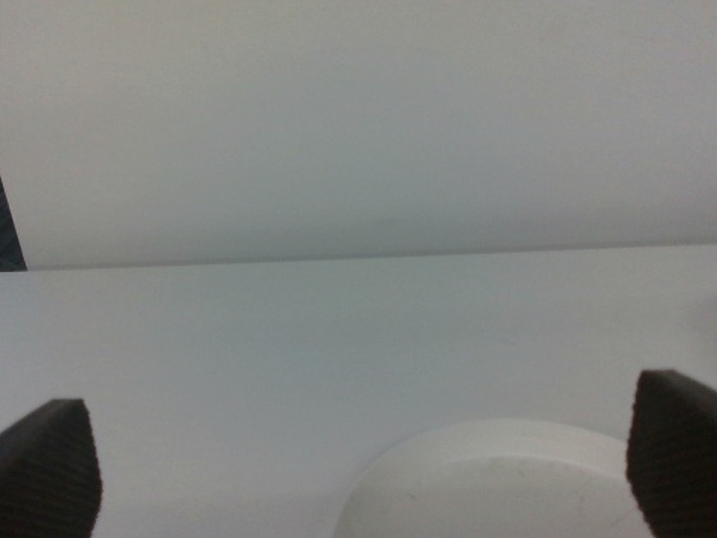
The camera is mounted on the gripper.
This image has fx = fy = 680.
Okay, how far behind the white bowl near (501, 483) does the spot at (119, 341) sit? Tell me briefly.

Close to 12.3 centimetres.

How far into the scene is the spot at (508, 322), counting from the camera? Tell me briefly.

49.4 centimetres.

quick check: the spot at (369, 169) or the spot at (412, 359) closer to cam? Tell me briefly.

Looks like the spot at (412, 359).

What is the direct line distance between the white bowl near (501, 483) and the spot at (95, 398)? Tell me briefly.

Around 24.7 centimetres, point to point.

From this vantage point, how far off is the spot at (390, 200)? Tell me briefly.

Somewhere near 61.0 centimetres.

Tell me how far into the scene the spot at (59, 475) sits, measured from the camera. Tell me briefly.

10.5 centimetres, roughly.

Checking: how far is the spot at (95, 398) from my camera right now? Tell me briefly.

Looks like 41.8 centimetres.

